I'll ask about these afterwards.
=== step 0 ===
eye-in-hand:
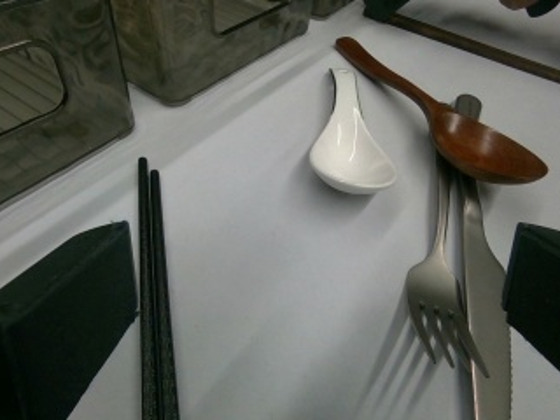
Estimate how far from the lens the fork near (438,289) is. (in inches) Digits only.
6.2

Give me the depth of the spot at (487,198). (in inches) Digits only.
7.8

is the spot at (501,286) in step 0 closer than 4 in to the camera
no

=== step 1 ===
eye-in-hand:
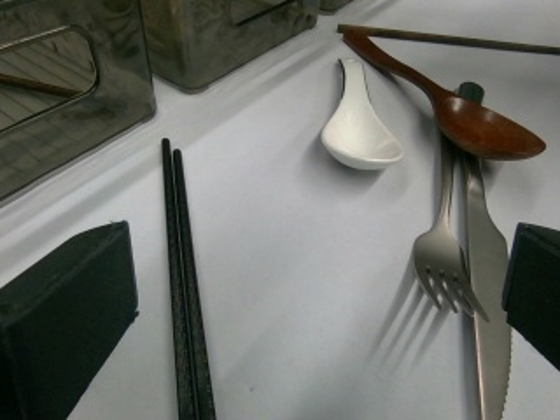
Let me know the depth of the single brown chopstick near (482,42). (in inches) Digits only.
12.5

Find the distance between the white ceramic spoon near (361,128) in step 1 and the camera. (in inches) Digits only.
8.3

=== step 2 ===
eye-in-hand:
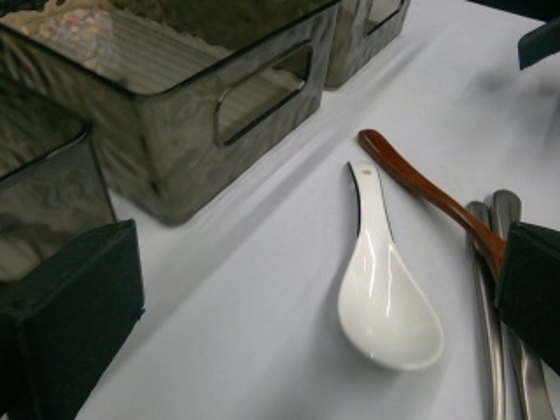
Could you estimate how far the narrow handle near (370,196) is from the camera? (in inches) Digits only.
7.9

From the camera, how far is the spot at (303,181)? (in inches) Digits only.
8.8

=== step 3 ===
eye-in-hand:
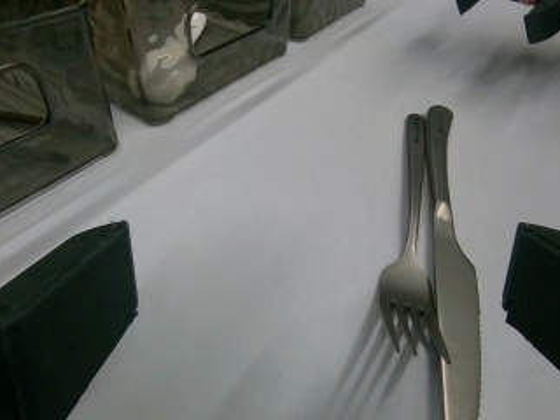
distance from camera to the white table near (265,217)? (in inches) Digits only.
7.3

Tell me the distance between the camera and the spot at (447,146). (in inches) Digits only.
9.3

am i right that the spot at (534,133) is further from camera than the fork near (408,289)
yes

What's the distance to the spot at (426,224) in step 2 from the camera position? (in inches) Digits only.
8.2

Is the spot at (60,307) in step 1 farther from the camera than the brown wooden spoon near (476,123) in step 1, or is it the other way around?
brown wooden spoon near (476,123) in step 1

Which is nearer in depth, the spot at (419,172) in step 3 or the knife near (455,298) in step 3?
knife near (455,298) in step 3

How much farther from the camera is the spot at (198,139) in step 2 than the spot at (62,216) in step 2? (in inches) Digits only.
1.6

